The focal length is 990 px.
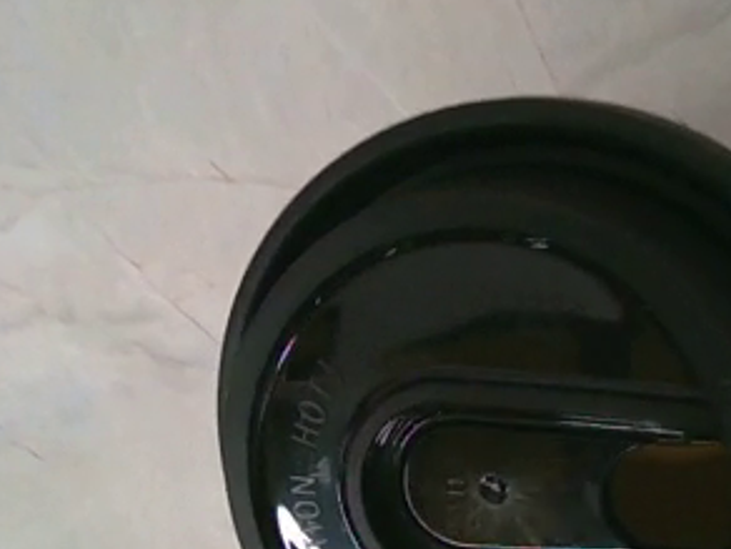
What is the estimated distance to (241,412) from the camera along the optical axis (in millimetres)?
128

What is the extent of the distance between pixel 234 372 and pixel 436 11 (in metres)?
0.131

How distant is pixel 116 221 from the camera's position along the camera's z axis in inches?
11.21

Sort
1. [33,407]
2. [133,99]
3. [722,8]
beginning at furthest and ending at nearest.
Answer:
[33,407] → [133,99] → [722,8]

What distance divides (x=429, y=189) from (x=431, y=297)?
0.013 metres

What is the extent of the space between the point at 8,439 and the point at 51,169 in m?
0.088

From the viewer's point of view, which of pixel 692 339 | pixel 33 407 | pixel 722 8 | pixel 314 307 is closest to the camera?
pixel 692 339

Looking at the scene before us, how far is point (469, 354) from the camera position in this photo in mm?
113

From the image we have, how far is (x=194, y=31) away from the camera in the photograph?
0.264 meters

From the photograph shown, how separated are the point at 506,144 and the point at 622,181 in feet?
0.050

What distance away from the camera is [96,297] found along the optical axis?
0.292 metres

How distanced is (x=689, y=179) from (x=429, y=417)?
0.135ft

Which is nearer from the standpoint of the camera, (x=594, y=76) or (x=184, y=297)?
(x=594, y=76)

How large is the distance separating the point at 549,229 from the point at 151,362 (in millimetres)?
199

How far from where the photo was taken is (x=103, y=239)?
288 mm

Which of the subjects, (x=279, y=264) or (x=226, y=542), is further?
(x=226, y=542)

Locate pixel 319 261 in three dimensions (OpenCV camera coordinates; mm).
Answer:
(-5, -1, 121)

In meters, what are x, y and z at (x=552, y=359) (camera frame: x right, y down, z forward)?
(0.021, 0.010, 0.109)

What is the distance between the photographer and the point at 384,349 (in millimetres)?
118

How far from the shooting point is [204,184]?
0.270 metres

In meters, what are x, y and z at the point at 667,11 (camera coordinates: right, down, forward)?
(0.064, -0.056, 0.208)

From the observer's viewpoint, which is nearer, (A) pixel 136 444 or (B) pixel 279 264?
(B) pixel 279 264

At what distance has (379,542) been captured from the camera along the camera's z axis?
0.387 ft
